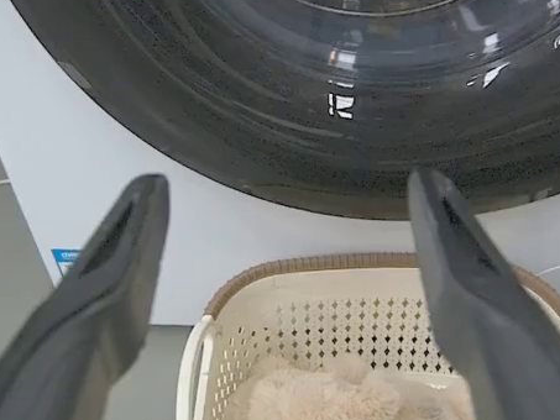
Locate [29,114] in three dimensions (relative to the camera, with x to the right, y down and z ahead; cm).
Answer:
(-19.1, -7.3, 46.4)

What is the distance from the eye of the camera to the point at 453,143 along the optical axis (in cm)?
39.7

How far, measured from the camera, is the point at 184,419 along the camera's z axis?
0.414 meters

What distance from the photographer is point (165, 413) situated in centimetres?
60.1

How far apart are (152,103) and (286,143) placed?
0.308 ft

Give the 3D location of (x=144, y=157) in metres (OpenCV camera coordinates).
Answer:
(-0.107, -0.042, 0.483)

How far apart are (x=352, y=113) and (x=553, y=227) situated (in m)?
0.215

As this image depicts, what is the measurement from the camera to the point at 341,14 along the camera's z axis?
1.391 ft

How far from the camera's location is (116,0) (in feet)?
1.208

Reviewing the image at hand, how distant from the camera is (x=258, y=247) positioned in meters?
0.545

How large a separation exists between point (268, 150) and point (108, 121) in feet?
0.434

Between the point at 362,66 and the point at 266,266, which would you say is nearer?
the point at 362,66

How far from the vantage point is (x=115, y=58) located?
1.267ft

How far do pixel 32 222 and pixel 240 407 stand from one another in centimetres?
24.2

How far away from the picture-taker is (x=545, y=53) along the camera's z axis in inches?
14.44

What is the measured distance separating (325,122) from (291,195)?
63 mm

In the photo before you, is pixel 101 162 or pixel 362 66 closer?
pixel 362 66

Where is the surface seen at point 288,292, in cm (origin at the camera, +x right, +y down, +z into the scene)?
(0.8, 7.1, 54.0)

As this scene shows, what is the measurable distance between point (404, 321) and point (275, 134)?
0.242m

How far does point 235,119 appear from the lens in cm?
41.1
